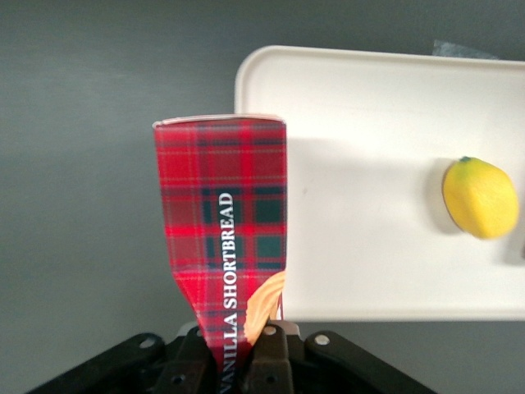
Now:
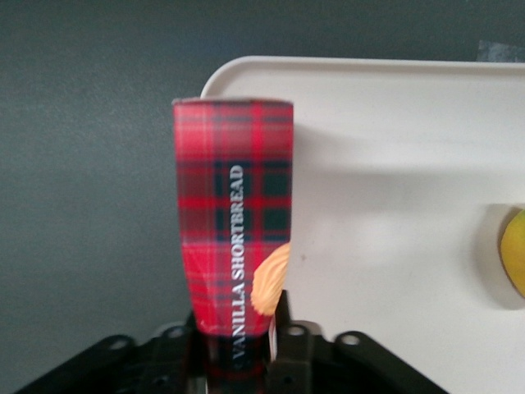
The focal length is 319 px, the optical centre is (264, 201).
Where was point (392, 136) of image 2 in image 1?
[370, 107]
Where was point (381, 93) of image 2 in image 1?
[364, 75]
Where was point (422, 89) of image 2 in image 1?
[392, 73]
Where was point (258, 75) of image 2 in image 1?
[277, 59]
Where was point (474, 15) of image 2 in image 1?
[431, 21]
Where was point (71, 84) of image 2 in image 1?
[144, 62]
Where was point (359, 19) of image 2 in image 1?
[350, 21]
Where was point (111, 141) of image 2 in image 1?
[171, 104]
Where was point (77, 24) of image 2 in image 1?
[150, 18]
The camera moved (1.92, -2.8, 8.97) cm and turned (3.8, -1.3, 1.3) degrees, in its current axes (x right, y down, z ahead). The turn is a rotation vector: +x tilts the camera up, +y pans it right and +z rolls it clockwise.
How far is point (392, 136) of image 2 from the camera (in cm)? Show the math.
In image 1: (370, 107)
Lens distortion: small
Without the rotation = (370, 107) rotated by (-3.8, 1.3, -1.3) degrees = (374, 127)
Disparity in x = 374 - 392 = -18 px
Pixels from centre = 374 - 264 = 110 px
Depth = (focal length · move right - pixels from centre · move ahead) / disparity = (319 · 1.92 - 110 · 8.97) / (-18) = (612.48 - 986.7) / (-18) = -374.22 / (-18) = 20.8 cm
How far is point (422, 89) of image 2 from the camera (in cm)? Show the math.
In image 1: (392, 73)
Lens distortion: small
Without the rotation = (392, 73) rotated by (-3.8, 1.3, -1.3) degrees = (395, 93)
Disparity in x = 395 - 422 = -27 px
Pixels from centre = 395 - 264 = 131 px
Depth = (focal length · move right - pixels from centre · move ahead) / disparity = (319 · 1.92 - 131 · 8.97) / (-27) = (612.48 - 1175.07) / (-27) = -562.59 / (-27) = 20.8 cm
